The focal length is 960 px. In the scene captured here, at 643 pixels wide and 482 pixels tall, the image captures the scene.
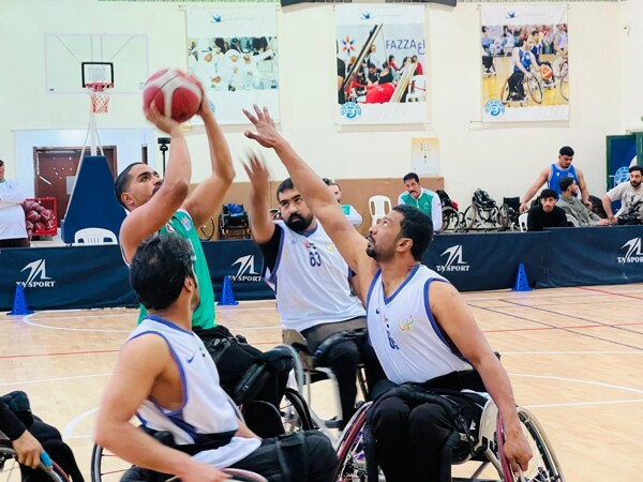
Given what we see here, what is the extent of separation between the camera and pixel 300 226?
5.22 metres

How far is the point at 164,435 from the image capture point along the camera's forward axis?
2.81 meters

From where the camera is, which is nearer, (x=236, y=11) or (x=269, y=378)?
(x=269, y=378)

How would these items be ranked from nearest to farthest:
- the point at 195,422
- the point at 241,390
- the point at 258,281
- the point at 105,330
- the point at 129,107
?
the point at 195,422 → the point at 241,390 → the point at 105,330 → the point at 258,281 → the point at 129,107

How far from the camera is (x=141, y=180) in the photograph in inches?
168

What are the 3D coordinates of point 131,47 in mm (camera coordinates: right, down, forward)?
(-3860, -3925, 19531)

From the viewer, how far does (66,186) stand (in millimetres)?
23938

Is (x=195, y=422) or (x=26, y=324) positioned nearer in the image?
(x=195, y=422)

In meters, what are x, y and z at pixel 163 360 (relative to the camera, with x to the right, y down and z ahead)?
(-0.45, 0.34, 2.72)

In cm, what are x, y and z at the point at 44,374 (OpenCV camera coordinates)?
(-225, 109, 783)

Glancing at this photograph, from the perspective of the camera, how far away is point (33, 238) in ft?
72.3

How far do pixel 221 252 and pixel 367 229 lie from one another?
28.8 ft

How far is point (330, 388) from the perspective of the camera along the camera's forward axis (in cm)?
720

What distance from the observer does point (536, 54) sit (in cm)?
2102

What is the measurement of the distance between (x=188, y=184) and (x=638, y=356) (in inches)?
216

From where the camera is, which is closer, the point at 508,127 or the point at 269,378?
the point at 269,378

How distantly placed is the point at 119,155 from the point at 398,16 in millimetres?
7103

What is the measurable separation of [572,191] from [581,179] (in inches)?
27.5

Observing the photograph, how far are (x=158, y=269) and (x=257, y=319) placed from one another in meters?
7.98

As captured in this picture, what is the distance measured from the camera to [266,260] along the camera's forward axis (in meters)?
5.26

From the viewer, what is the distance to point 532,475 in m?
4.64

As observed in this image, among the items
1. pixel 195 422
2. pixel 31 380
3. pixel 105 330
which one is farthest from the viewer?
pixel 105 330

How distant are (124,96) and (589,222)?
1006 centimetres
